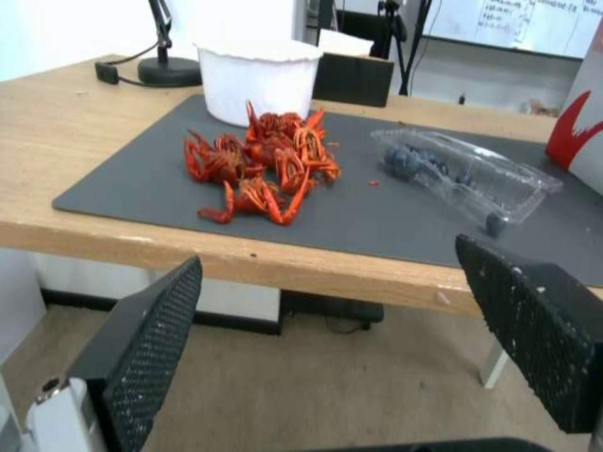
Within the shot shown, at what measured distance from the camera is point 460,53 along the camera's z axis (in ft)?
8.549

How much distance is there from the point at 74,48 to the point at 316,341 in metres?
1.082

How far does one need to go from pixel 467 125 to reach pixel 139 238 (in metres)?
0.674

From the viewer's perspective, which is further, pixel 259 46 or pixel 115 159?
pixel 259 46

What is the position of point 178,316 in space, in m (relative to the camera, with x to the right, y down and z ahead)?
(-0.038, 0.020, 0.094)

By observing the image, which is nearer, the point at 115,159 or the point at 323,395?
the point at 115,159

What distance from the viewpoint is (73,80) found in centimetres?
63.3

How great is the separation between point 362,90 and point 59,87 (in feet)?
2.047

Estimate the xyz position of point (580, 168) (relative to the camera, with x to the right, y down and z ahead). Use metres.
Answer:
(0.446, -0.072, 0.484)

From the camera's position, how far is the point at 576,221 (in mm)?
379

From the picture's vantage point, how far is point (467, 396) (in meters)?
1.115

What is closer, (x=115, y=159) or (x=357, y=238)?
(x=357, y=238)

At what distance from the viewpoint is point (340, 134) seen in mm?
539

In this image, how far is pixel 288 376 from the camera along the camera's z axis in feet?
3.634

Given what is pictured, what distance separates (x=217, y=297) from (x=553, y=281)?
118.9 cm

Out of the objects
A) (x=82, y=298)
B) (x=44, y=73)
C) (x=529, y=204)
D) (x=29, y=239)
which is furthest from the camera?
(x=82, y=298)

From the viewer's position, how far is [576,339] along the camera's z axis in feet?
0.227

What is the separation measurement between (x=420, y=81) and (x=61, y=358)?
285.8 cm

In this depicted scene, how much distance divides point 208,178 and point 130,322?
296mm

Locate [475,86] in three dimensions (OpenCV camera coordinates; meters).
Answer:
(1.548, -0.949, 2.702)

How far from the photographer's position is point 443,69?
8.733 ft

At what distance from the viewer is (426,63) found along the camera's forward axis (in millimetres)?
2652

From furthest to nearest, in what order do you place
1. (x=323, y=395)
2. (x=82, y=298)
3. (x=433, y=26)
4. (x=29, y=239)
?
1. (x=433, y=26)
2. (x=82, y=298)
3. (x=323, y=395)
4. (x=29, y=239)
